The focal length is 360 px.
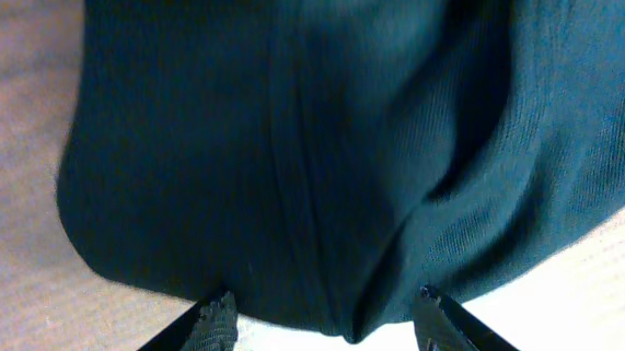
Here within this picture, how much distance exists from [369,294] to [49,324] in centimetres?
10.6

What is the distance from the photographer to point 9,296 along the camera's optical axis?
11.6cm

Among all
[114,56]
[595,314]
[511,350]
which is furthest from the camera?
[595,314]

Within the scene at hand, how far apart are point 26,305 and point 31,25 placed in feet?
0.286

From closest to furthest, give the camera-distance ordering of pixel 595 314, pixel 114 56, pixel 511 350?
pixel 511 350 → pixel 114 56 → pixel 595 314

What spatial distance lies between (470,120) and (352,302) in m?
0.072

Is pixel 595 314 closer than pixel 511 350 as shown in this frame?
No

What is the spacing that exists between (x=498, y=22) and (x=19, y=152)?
0.153 meters

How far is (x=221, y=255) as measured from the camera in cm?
11.6

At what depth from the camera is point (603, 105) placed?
0.386ft

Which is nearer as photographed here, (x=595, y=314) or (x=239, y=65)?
(x=239, y=65)

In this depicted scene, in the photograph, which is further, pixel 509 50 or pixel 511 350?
pixel 509 50

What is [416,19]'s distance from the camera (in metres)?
0.110

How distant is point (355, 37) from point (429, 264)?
79 millimetres

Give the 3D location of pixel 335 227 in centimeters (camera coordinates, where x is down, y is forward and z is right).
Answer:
(1.7, 11.7, 0.8)

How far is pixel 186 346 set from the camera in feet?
0.212

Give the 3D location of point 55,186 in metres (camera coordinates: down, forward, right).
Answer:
(0.003, 0.113, -0.080)

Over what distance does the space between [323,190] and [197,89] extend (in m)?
0.050

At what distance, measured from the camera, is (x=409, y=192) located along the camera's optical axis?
11.4 cm

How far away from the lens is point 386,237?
4.54 inches

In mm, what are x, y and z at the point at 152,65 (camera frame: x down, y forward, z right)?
(-33, 108, -48)

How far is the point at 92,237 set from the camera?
0.114 m

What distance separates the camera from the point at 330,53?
0.110 meters
